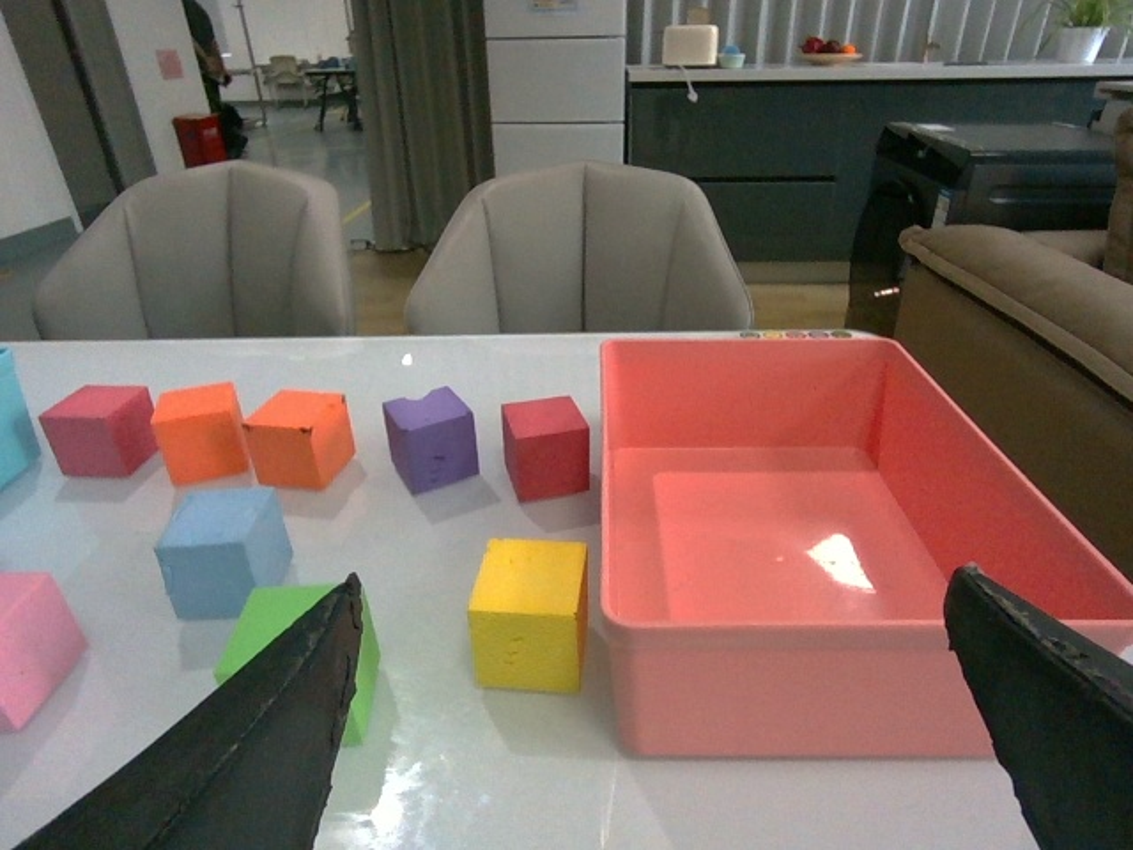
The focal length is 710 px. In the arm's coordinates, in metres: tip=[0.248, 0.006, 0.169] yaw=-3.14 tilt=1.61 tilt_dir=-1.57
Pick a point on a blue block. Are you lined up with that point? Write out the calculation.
Blue block: at (222, 551)
Going straight down, the gripper lands: below the picture
Offset right in the picture ≈ -0.230 m
Offset up in the picture ≈ 0.271 m
Picture right, in the arm's axes = (cos(yaw), sin(yaw)) = (cos(-3.14), sin(-3.14)) = (-1.000, -0.002)
Picture up, in the arm's axes = (-sin(yaw), cos(yaw)) = (0.002, -1.000)
Move = offset right × picture right + offset up × picture up = -0.230 × (-1.000, -0.002) + 0.271 × (0.002, -1.000) = (0.231, -0.271) m
Target = tip + move = (0.248, 0.006) + (0.231, -0.271) = (0.479, -0.265) m
Distance to move = √(0.231² + (-0.271)²) = 0.356 m
Lined up (within 0.02 m)? 0.356 ≥ 0.02, so no
